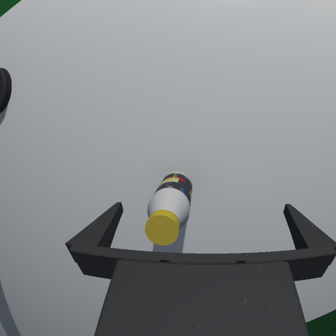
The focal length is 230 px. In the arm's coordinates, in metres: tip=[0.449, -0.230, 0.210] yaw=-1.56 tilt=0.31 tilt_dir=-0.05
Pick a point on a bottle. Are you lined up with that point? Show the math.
Bottle: pixel (169, 208)
Where the gripper would land: (201, 160)
Offset right in the picture ~ -0.030 m
Offset up in the picture ~ -0.023 m
Picture right, in the arm's axes = (cos(yaw), sin(yaw)) = (cos(-1.56), sin(-1.56)) = (0.011, -1.000)
Picture up, in the arm's axes = (-sin(yaw), cos(yaw)) = (1.000, 0.011)
Move = offset right * picture right + offset up * picture up = -0.030 * (0.011, -1.000) + (-0.023) * (1.000, 0.011) = (-0.023, 0.030) m
Target = tip + move = (0.449, -0.230) + (-0.023, 0.030) = (0.426, -0.200) m
Distance to move = sqrt((-0.023)**2 + 0.030**2) = 0.038 m
Lined up (within 0.02 m)? 0.038 >= 0.02, so no
